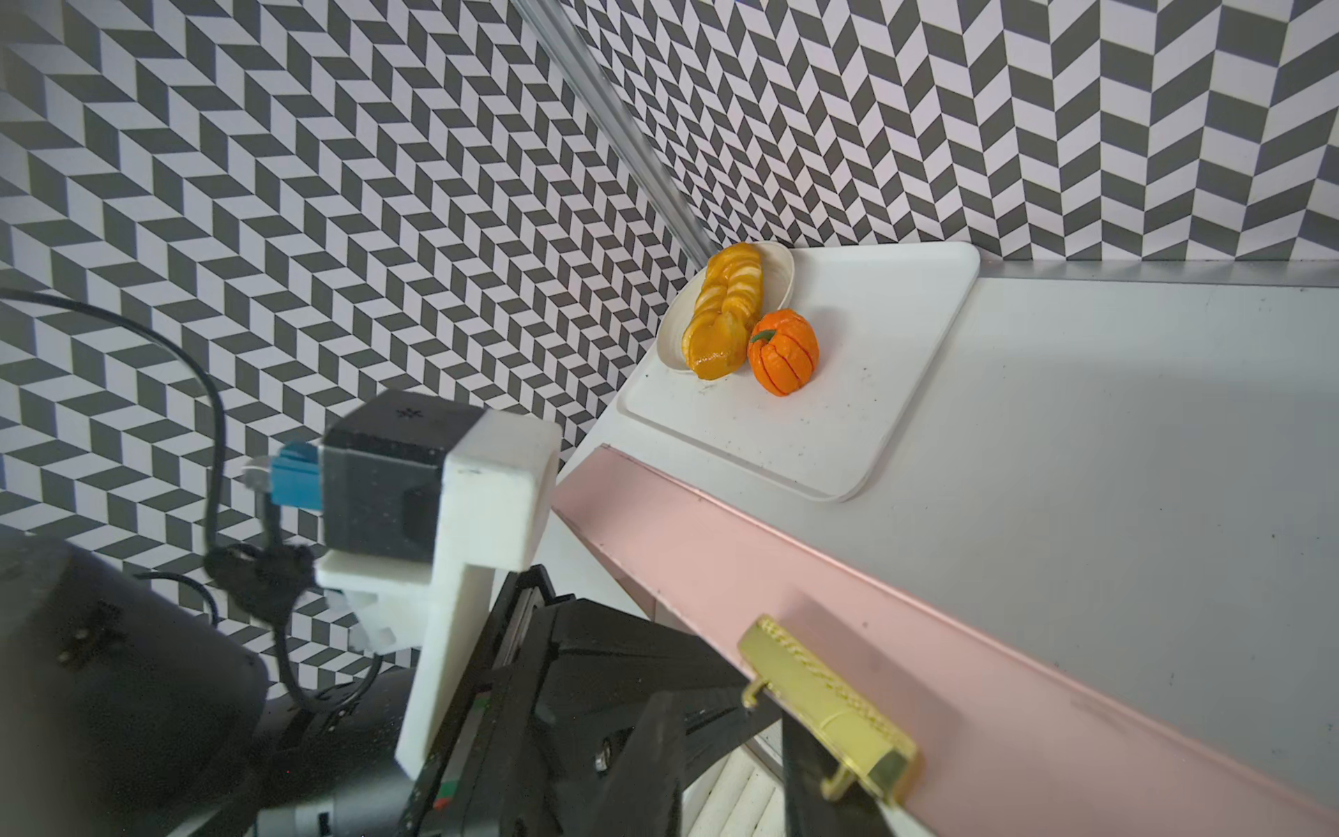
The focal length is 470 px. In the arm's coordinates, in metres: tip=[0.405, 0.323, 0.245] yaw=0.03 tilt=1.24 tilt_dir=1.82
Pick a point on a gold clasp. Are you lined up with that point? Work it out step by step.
Gold clasp: pixel (825, 724)
Spot straight below the gripper: (934, 804)
Offset right in the picture ≈ 0.026 m (measured parallel to the ground, though from here the point appears left of the landing spot)
Offset up in the picture ≈ -0.009 m (measured parallel to the ground, though from here the point appears above the landing spot)
Picture right, in the arm's axes = (cos(yaw), sin(yaw)) = (cos(0.03), sin(0.03)) = (1.000, 0.030)
Picture up, in the arm's axes = (-sin(yaw), cos(yaw)) = (-0.030, 1.000)
Move = offset right * picture right + offset up * picture up = 0.026 * (1.000, 0.030) + (-0.009) * (-0.030, 1.000) = (0.026, -0.008) m
Target = tip + move = (0.405, 0.323) + (0.026, -0.008) = (0.431, 0.315) m
Length of the move = sqrt(0.026^2 + (-0.008)^2) = 0.027 m
Lined up (within 0.02 m)? 0.027 >= 0.02, so no
